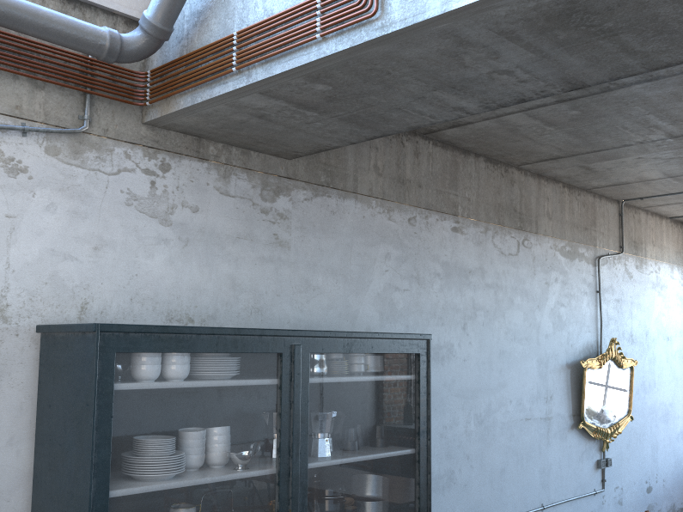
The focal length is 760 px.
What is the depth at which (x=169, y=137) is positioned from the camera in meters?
4.37

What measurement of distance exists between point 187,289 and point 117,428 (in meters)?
1.15

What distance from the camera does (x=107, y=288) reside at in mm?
4021

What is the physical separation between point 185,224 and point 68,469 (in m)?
1.55

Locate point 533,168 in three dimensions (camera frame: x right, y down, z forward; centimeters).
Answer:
(181, -82, 716)

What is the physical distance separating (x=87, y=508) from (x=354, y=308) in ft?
8.27

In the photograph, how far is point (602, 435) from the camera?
7.75 meters

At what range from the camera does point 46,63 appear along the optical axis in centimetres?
388

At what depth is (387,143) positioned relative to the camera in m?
5.74

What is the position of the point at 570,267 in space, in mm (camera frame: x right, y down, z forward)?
(2308, 117, 7655)

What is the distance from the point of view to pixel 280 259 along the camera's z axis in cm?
489

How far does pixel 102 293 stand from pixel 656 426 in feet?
23.6

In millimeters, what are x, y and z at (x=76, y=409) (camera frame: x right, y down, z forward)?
(-1169, 676, 3370)

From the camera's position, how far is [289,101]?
12.6ft

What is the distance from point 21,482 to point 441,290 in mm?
3469

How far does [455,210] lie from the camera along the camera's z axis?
20.7 feet

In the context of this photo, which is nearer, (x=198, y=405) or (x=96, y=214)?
(x=198, y=405)

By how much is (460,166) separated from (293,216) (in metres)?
1.98

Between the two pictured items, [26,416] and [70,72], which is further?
[70,72]

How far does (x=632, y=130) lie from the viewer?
5.87 m

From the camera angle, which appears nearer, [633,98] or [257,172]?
[257,172]

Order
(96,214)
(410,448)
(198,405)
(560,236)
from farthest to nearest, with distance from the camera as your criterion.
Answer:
(560,236) > (410,448) > (96,214) > (198,405)

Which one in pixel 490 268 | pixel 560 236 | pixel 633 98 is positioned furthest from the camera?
pixel 560 236
